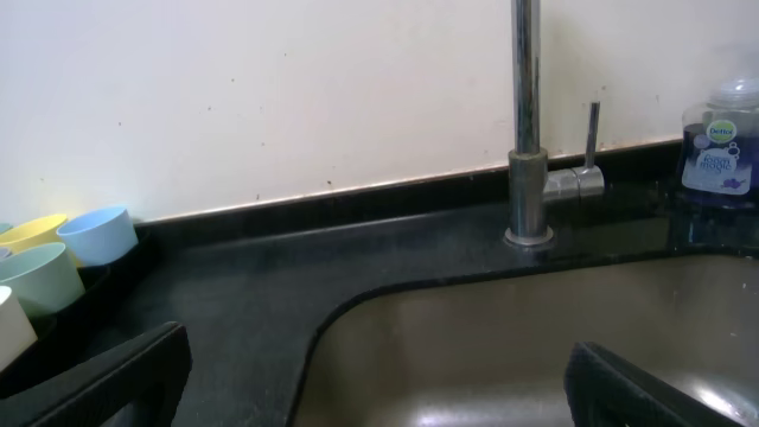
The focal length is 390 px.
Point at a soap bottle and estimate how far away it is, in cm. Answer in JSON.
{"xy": [718, 170], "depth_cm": 38.2}
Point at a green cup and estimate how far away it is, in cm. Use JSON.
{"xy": [38, 272], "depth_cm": 38.1}
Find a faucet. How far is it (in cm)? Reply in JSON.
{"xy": [539, 187], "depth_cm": 37.1}
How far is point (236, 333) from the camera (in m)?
0.372
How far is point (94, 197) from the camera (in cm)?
53.5
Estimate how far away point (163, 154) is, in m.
0.501
